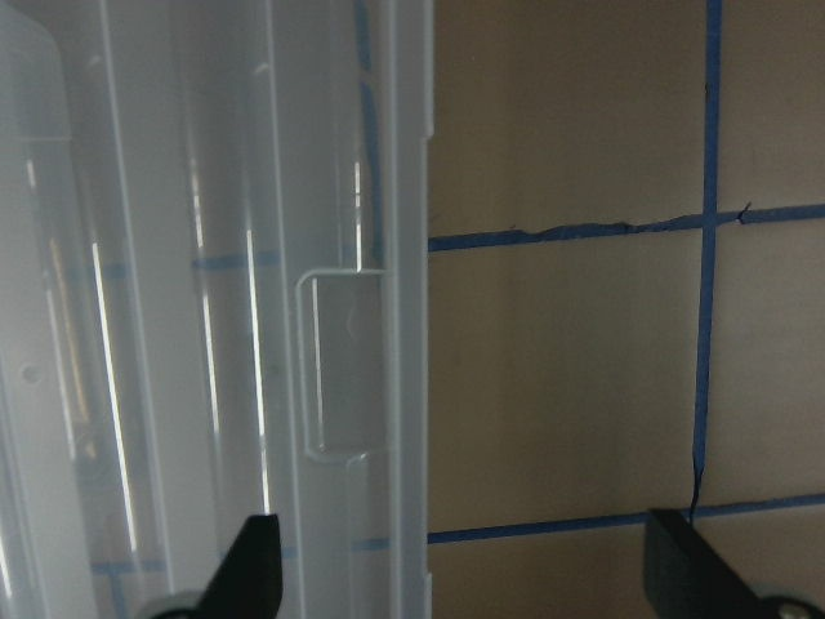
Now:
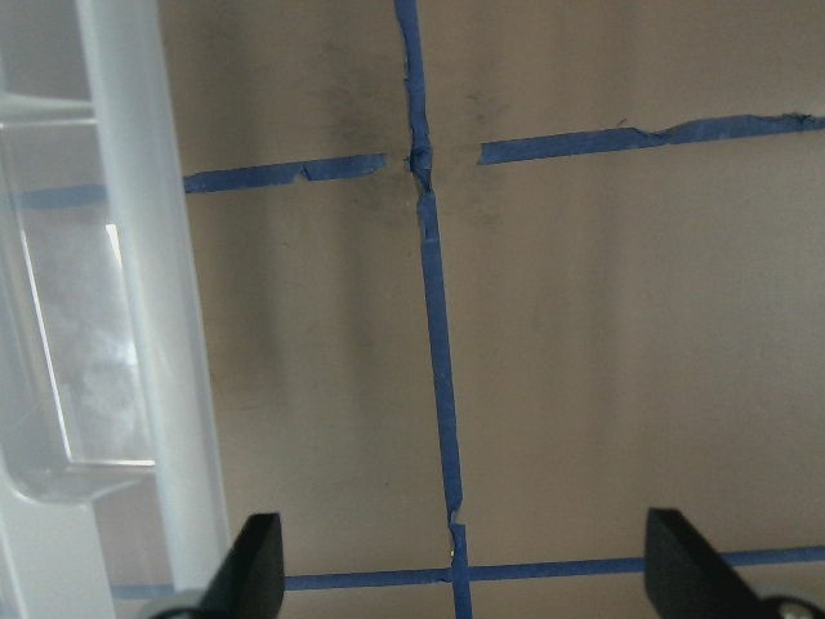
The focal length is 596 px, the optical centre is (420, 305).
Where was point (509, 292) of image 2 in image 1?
[441, 336]
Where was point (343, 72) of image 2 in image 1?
[329, 190]
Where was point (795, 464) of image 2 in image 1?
[636, 453]
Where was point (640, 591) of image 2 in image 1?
[534, 547]
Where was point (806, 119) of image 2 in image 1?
[629, 226]
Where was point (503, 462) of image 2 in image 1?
[437, 455]
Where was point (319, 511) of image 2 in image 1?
[304, 495]
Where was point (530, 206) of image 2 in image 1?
[454, 280]
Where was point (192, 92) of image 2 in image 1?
[223, 200]
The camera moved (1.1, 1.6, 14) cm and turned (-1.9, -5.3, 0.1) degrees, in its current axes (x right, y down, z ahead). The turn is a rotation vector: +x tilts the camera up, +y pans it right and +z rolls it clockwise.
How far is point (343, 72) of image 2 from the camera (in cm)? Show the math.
Match in image 1: (329, 190)
Lens distortion: small
With the camera's turn undone = (329, 190) rotated by (1.9, 5.3, -0.1) degrees = (384, 171)
Shift in y = 171 − 72 = 99 px
Pixels from centre = 171 − 305 = -134 px
Depth = (focal length × move down − pixels from centre × move ahead) ÷ shift = (596 × 1.6 − (-134) × 14) ÷ 99 = (953.6 − (-1876)) ÷ 99 = 2829.6 ÷ 99 = 28.6 cm
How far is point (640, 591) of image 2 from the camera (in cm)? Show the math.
Match in image 1: (534, 547)
Lens distortion: small
With the camera's turn undone = (534, 547) rotated by (1.9, 5.3, -0.1) degrees = (591, 529)
Shift in y = 529 − 591 = -62 px
Pixels from centre = 529 − 305 = 224 px
Depth = (focal length × move down − pixels from centre × move ahead) ÷ shift = (596 × 1.6 − 224 × 14) ÷ (-62) = (953.6 − 3136) ÷ (-62) = -2182.4 ÷ (-62) = 35.2 cm
